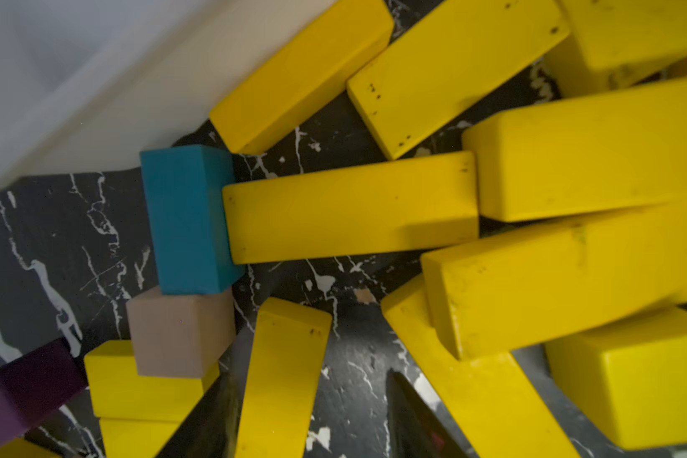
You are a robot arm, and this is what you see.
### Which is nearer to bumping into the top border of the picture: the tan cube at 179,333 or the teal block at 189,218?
the teal block

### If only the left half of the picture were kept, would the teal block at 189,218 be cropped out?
no

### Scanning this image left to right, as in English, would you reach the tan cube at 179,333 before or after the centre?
before

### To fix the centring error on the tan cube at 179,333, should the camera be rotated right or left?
left

